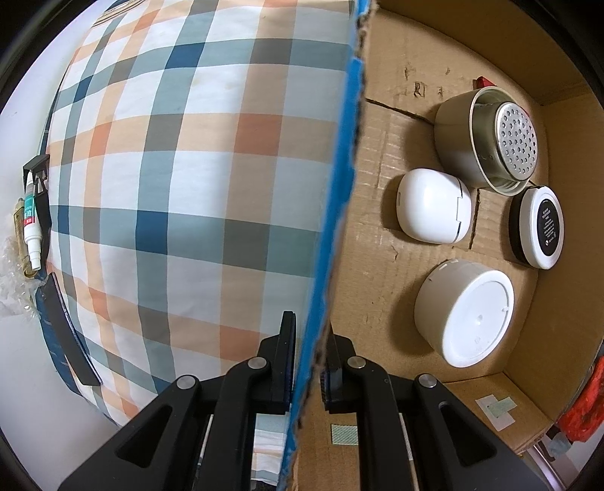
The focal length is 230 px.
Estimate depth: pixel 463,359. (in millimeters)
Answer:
117 mm.
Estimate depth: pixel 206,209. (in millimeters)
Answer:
144 mm.
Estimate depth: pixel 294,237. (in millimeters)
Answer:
149 mm.
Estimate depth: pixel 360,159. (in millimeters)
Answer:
137 mm.
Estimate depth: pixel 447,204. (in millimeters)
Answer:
121 mm.
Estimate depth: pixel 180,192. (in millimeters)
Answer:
141 mm.
